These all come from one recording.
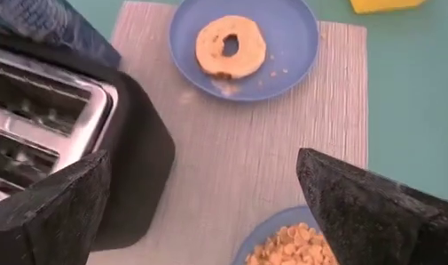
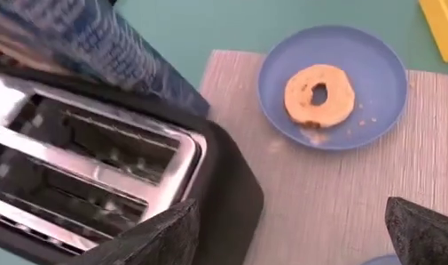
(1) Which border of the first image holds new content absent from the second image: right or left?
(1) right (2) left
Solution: (1) right
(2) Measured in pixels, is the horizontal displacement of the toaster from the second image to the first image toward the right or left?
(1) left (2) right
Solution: (1) left
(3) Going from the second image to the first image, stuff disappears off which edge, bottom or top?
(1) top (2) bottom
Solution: (1) top
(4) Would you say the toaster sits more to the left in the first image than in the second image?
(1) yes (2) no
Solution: (1) yes
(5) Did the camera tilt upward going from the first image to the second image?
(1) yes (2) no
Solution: (1) yes
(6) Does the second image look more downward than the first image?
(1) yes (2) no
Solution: (2) no
